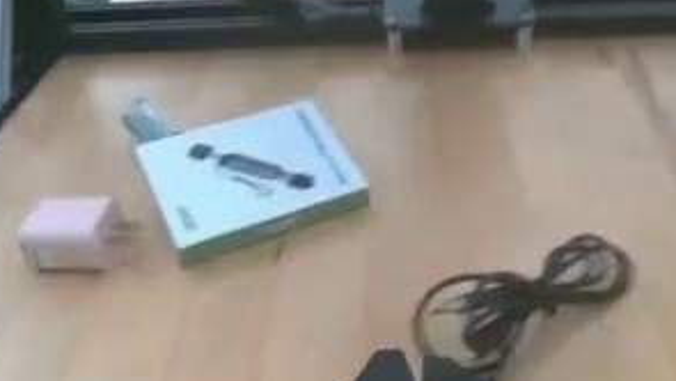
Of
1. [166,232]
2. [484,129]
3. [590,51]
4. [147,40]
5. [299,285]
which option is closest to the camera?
[299,285]

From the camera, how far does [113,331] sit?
0.37 meters

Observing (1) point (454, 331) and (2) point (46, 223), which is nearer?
(1) point (454, 331)

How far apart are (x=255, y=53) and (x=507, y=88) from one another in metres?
0.22

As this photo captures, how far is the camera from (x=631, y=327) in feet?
1.15

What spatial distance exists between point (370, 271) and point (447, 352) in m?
0.07

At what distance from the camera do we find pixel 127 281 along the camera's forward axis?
405 mm

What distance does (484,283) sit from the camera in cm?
33.9

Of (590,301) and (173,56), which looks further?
(173,56)

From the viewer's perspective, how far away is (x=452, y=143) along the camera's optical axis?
50.7cm

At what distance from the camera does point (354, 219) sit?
43.9cm

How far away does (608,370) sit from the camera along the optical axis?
1.071ft

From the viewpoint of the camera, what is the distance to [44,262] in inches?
16.11

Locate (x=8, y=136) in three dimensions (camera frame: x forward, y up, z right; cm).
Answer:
(56.0, 3.8, -24.0)

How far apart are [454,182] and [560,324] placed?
13.6 cm

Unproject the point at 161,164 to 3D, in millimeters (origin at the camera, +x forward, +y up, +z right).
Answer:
(446, 14, -103)

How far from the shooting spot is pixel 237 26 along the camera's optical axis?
658mm

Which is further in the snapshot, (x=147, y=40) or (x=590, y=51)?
(x=147, y=40)

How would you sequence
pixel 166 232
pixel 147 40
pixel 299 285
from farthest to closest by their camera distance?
pixel 147 40
pixel 166 232
pixel 299 285

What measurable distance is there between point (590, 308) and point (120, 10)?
51.6 cm

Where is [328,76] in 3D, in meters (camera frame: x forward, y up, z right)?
(0.607, 0.088, -0.007)

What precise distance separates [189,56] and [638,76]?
0.37 meters

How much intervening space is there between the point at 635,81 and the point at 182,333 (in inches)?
15.59
